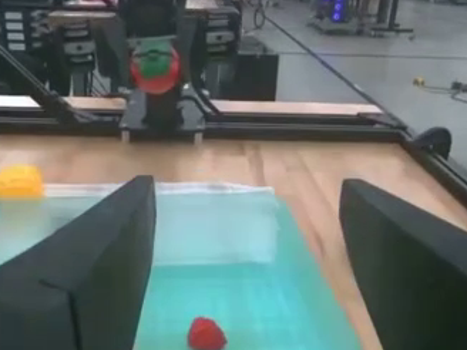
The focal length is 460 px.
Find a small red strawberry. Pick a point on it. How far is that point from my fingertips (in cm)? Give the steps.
Where the fingertips would meet: at (248, 213), depth ≈ 10.9 cm
Small red strawberry: at (204, 333), depth ≈ 31.7 cm
Ahead = object depth - fingertip depth = 31.7 - 10.9 = 20.8 cm
Right of the fingertips ≈ -1.0 cm
Down from the fingertips ≈ 11.9 cm
Distance = √(ahead² + right² + down²) = √(20.8² + (-1.0)² + 11.9²) = 24.0 cm
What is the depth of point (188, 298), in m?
0.380
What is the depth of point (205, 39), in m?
0.482
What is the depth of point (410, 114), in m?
3.570
